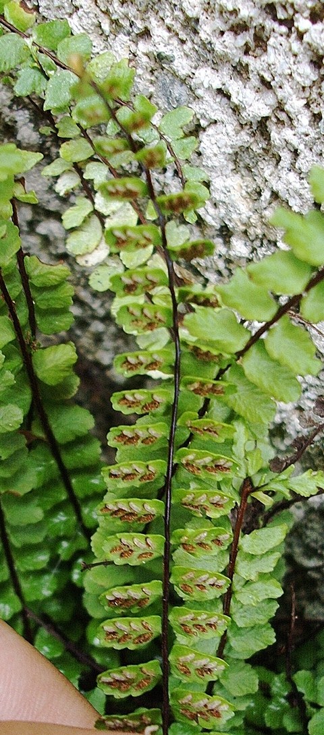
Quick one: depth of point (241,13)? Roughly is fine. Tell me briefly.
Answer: Point (241,13) sits about 12 cm away.
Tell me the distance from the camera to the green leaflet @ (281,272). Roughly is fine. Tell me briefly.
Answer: Around 10 cm.
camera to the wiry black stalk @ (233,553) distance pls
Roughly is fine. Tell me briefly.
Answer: Depth: 12 cm.
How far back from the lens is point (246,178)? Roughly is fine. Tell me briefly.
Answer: Close to 13 cm.
